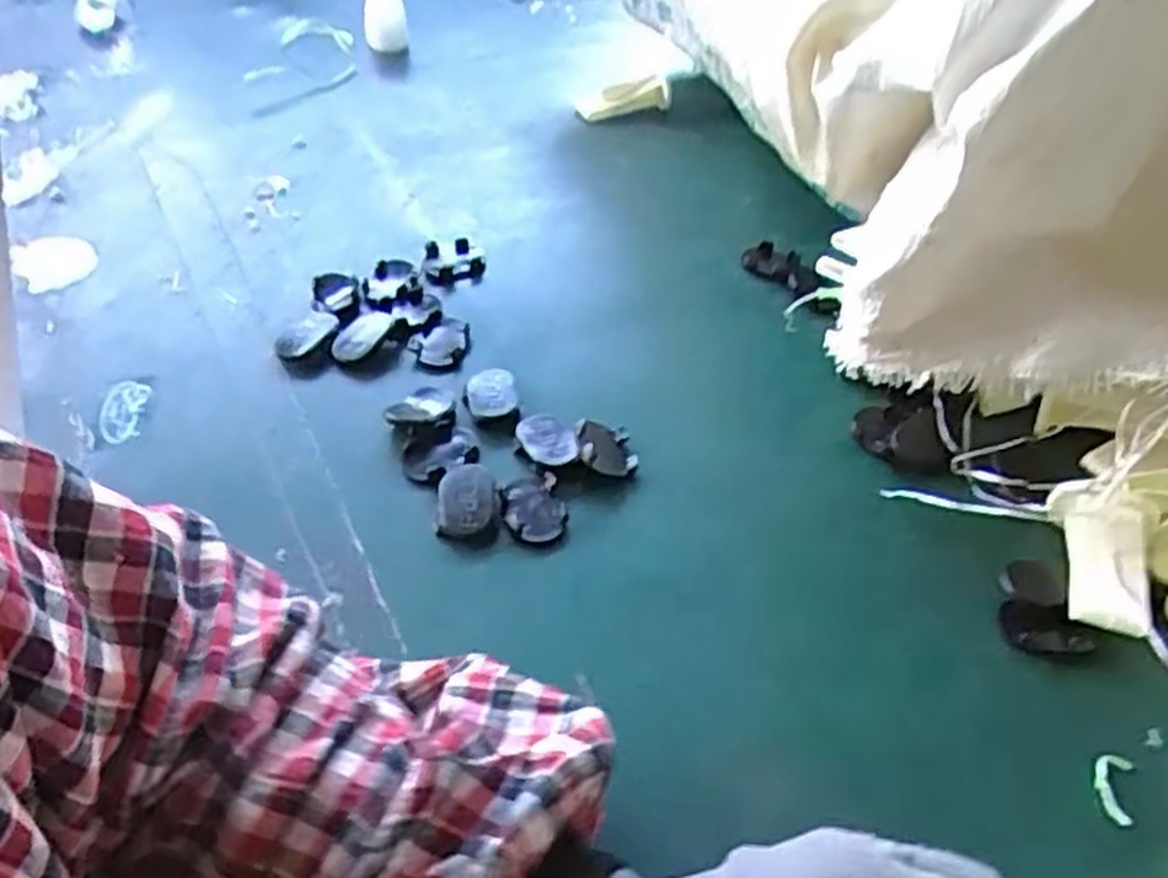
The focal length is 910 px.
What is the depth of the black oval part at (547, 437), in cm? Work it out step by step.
Edges: (516, 441), (578, 441)
True size ≈ 3.4 cm
Apparent size = 578 - 516 = 62 px
Distance from the camera = focal length × true size / apparent size = 910 × 3.4 / 62 = 49.9 cm
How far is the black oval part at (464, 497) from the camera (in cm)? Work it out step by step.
Edges: (467, 463), (467, 538)
True size ≈ 3.8 cm
Apparent size = 538 - 463 = 75 px
Distance from the camera = focal length × true size / apparent size = 910 × 3.8 / 75 = 46.1 cm
